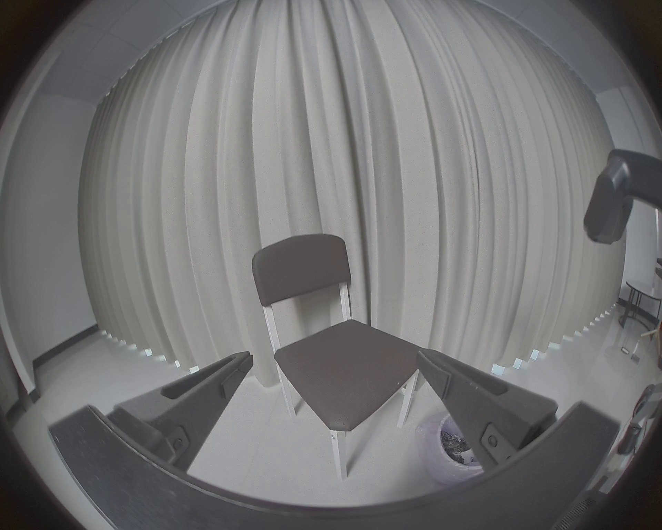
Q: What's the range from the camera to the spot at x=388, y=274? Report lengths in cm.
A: about 67.1 centimeters
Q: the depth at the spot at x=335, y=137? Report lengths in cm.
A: about 59.4 centimeters
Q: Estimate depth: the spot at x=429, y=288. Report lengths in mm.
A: about 647 millimeters
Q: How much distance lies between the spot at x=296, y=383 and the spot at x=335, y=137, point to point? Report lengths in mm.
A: about 835 millimeters
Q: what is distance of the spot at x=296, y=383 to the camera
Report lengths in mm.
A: about 422 millimeters
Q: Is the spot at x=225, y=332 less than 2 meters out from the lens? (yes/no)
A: yes
